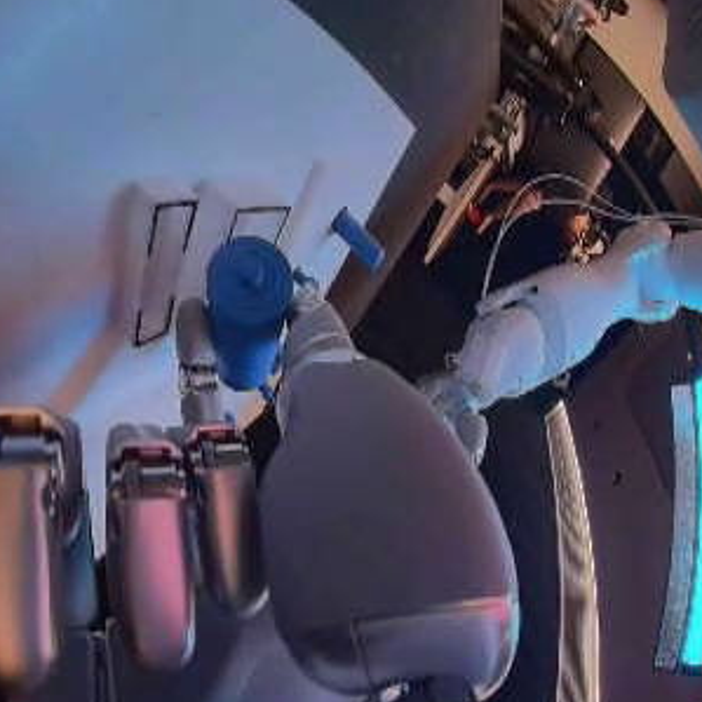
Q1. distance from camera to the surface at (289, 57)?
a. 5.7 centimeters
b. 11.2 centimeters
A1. b. 11.2 centimeters

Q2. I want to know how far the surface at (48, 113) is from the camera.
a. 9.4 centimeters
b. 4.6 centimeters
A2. b. 4.6 centimeters

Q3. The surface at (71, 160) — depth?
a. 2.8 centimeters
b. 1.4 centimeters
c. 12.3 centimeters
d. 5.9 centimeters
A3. d. 5.9 centimeters

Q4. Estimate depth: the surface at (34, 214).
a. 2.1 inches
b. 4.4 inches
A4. a. 2.1 inches

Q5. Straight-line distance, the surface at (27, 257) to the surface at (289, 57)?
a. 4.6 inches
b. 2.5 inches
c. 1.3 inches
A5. a. 4.6 inches

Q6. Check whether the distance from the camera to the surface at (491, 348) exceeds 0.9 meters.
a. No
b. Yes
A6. a. No

